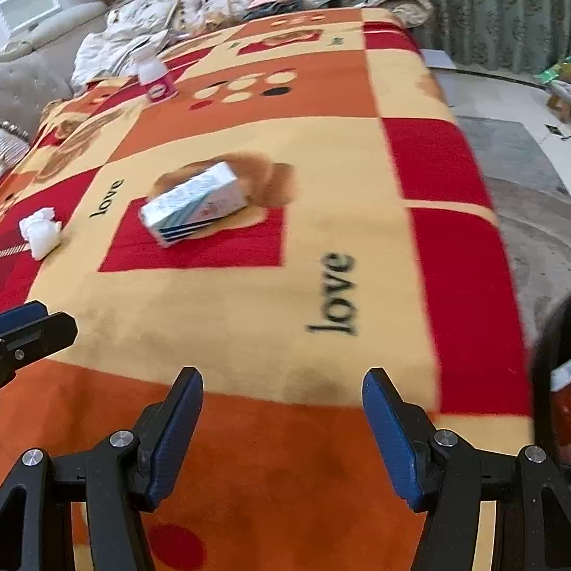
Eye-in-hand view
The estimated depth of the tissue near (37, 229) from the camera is 25.9 cm.
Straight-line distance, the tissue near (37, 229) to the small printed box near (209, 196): 20.3 cm.
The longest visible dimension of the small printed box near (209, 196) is 7.0 cm.
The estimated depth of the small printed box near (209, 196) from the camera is 21.2 cm.
